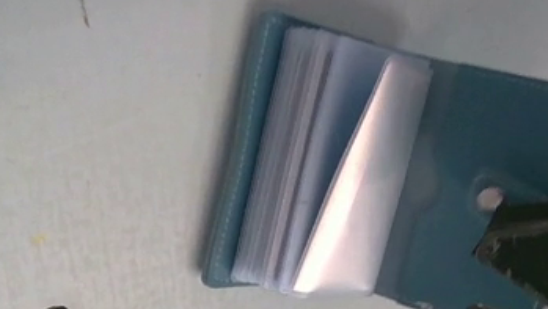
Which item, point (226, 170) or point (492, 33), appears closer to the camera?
point (226, 170)

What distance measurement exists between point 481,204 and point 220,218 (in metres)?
0.10

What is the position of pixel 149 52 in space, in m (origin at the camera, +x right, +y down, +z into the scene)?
(-0.041, -0.033, 0.228)

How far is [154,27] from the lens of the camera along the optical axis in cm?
22.7

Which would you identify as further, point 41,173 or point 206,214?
point 206,214

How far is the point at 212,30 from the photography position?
9.41 inches

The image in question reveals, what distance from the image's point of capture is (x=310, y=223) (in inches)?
9.81

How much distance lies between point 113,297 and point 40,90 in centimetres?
7.8

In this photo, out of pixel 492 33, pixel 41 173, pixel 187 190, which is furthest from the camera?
pixel 492 33

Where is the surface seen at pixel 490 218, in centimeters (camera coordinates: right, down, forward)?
(7.8, 2.3, 24.1)

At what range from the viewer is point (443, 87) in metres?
0.26

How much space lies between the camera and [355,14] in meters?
0.27

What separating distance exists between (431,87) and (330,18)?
0.05 meters

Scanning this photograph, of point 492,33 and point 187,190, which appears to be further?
point 492,33

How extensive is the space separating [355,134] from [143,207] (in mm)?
80

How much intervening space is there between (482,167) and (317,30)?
0.08 metres

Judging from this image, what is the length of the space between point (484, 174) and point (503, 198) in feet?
0.04

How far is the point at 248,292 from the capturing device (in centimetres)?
27.4

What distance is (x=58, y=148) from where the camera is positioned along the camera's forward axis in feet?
0.71

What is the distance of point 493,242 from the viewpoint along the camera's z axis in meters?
0.23

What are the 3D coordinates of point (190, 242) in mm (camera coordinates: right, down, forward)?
(-31, 34, 253)

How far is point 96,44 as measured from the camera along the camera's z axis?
217 millimetres

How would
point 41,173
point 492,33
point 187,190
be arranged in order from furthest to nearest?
point 492,33, point 187,190, point 41,173
